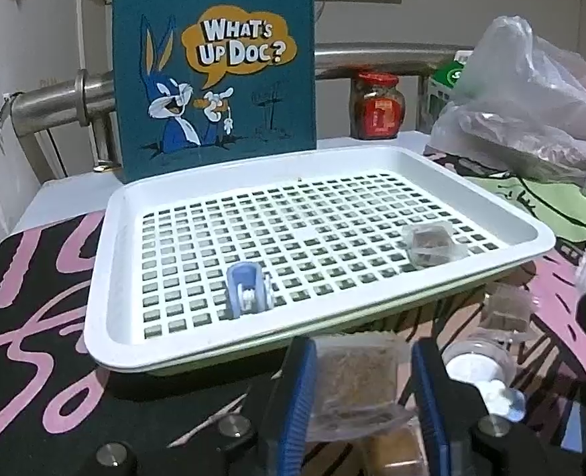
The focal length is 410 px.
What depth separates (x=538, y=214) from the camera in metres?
0.365

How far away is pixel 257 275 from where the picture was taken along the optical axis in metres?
0.246

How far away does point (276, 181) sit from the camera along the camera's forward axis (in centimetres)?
42.8

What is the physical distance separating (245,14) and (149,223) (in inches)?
11.45

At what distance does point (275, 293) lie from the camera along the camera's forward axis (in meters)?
0.263

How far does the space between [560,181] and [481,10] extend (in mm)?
1843

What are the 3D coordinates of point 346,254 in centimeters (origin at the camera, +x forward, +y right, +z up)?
(30.1, 4.0, -1.2)

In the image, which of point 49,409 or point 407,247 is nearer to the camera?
point 49,409

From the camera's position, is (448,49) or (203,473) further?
(448,49)

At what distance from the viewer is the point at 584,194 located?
39.5 cm

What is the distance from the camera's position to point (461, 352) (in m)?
0.211

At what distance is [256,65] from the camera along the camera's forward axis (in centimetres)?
49.5

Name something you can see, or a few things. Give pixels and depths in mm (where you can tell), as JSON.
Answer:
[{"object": "white tray", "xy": [209, 359]}, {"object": "round white lid", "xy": [477, 363], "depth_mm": 205}]

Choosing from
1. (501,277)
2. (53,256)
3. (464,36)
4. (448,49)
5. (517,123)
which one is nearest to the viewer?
(501,277)

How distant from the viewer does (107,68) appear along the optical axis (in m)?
1.375

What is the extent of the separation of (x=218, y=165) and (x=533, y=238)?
30.2 centimetres

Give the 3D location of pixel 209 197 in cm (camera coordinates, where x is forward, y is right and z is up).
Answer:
(40.9, -8.5, 4.0)

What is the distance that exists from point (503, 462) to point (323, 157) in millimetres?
401
